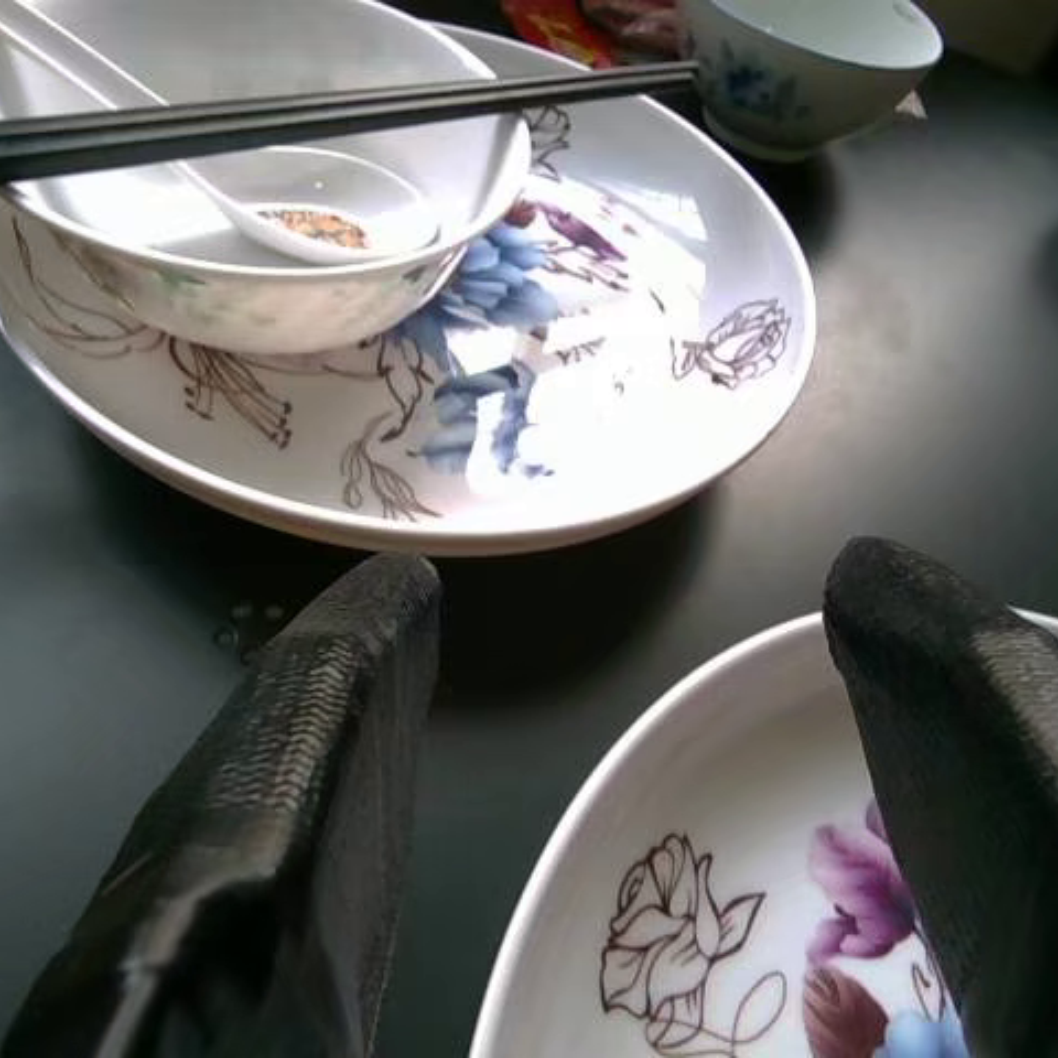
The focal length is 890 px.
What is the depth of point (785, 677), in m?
0.171
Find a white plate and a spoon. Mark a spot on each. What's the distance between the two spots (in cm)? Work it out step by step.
White plate: at (642, 358), depth ≈ 25.7 cm
Spoon: at (281, 210), depth ≈ 24.8 cm
Difference in the image plane ≈ 10.9 cm
Depth difference = 25.7 - 24.8 = 0.9 cm
Distance = sqrt(difference in the image plane^2 + depth difference^2) = sqrt(10.9^2 + 0.9^2) = 10.9 cm
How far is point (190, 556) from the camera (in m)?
0.196
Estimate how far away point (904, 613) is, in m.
0.084
